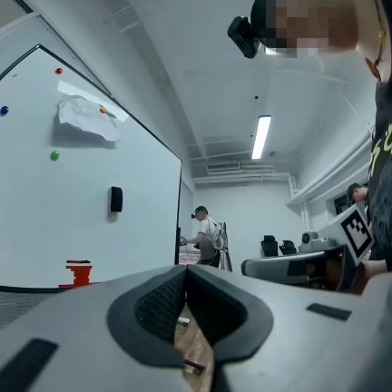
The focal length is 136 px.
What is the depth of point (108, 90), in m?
1.08
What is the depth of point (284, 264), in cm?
12.5
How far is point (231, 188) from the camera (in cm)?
441.6
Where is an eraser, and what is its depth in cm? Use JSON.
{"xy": [116, 199], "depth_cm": 53.3}
